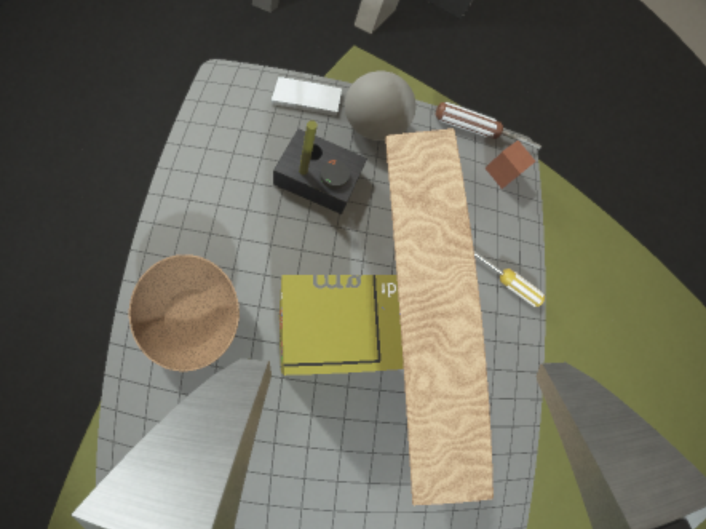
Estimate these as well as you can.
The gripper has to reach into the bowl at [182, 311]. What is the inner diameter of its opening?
About 0.082 m.

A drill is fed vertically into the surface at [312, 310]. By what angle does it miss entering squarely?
About 0°.

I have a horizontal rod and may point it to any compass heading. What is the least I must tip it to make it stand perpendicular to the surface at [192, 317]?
About 90°.

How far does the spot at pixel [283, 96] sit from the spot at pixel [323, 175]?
About 0.111 m.

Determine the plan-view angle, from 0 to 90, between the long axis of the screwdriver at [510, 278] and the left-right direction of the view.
About 31°.

